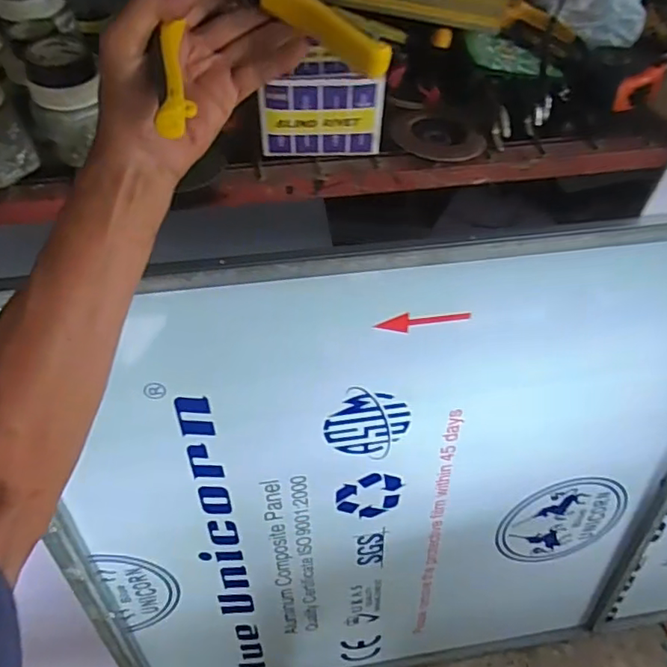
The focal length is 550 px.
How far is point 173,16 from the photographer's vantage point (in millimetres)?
330

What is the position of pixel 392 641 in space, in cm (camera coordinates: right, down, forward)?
(12.5, 65.7, 117.7)

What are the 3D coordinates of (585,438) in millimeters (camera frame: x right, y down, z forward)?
(480, 200, 1049)

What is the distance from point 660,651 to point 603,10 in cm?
138.9

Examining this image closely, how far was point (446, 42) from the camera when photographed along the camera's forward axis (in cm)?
56.5

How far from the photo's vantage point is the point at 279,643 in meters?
1.096

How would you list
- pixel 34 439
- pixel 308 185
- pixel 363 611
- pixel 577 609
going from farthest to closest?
pixel 577 609 → pixel 363 611 → pixel 308 185 → pixel 34 439

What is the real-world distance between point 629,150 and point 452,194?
0.470m

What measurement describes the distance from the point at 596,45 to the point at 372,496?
66.9 cm

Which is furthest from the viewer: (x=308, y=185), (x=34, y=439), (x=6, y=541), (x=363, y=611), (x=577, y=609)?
(x=577, y=609)

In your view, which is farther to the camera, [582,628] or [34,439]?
[582,628]

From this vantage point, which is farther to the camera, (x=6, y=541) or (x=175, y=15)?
(x=175, y=15)

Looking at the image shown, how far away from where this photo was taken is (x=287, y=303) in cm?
115.6

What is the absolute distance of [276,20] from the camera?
15.43 inches

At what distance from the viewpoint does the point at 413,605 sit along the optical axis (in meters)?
1.112

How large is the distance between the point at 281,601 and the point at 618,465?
663 mm

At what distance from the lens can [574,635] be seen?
4.173 ft

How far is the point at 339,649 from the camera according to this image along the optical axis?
116.4 centimetres

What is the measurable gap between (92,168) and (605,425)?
3.191 ft

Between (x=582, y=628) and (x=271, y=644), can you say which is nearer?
(x=271, y=644)

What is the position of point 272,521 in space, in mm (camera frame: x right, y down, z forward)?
(-95, 293, 859)

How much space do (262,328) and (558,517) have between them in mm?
673

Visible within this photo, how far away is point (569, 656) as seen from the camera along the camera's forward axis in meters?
1.278
